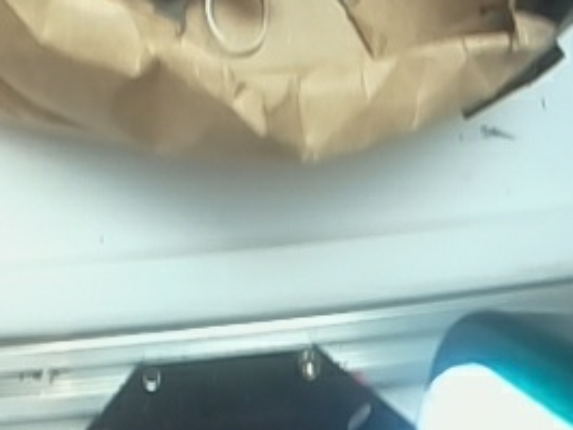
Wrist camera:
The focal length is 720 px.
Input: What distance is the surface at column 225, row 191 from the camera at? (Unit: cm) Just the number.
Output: 30.2
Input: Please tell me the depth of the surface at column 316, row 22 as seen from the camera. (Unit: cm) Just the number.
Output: 30.2
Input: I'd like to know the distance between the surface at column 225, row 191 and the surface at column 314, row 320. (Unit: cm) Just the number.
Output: 6.7
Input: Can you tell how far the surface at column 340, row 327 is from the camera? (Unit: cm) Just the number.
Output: 31.8
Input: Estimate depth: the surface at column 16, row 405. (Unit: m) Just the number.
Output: 0.302
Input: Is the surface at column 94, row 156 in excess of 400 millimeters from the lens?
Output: no
